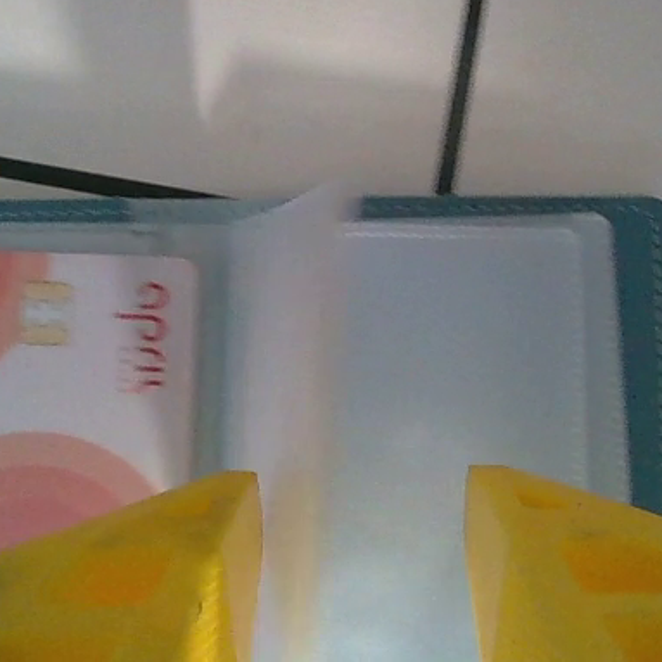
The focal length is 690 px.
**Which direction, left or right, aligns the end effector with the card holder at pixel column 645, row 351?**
right

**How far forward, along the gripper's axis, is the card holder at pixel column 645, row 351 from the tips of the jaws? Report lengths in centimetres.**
3.5 cm

